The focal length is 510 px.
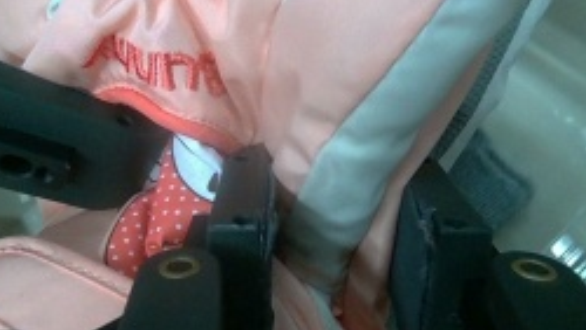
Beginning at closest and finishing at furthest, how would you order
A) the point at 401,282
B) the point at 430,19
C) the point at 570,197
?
the point at 430,19
the point at 401,282
the point at 570,197

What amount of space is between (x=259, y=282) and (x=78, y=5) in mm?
57

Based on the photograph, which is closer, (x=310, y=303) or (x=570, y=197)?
(x=310, y=303)

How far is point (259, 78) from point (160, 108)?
0.060 feet

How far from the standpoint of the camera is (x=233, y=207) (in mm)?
75

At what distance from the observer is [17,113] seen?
77mm

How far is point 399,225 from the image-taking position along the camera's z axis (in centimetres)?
9.0

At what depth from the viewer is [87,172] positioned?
3.41 inches

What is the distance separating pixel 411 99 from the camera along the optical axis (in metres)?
0.07

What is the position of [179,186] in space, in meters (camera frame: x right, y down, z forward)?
(-0.020, 0.004, 0.090)

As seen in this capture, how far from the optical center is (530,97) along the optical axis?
20.0 cm

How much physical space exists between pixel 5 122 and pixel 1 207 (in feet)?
0.48

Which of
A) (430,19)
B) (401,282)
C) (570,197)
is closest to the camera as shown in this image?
(430,19)

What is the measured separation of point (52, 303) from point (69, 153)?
2.4 cm

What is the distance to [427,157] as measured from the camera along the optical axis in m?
0.10

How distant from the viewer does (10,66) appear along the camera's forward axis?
3.15 inches

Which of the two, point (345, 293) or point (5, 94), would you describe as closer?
point (5, 94)

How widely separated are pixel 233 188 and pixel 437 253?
3.2 centimetres

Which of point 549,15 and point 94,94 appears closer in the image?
point 94,94

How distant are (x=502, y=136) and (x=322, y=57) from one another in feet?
0.47

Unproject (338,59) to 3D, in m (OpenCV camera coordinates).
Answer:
(0.007, -0.015, 0.075)

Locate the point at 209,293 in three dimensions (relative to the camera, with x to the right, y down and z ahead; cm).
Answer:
(-1.0, 1.5, 6.1)

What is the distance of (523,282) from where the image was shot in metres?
0.07
